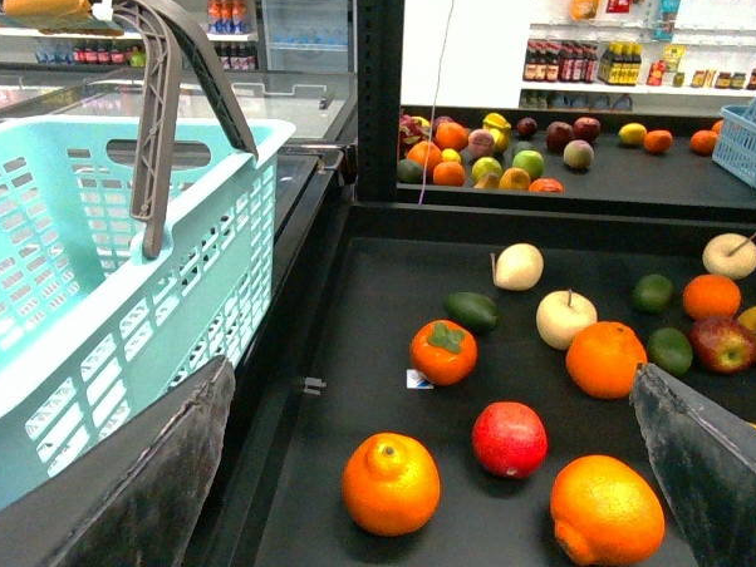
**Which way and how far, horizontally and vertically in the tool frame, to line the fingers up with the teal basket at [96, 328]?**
Go 5.6 inches left and 2.7 inches down.

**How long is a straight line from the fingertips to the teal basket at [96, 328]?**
Close to 7.5 inches.

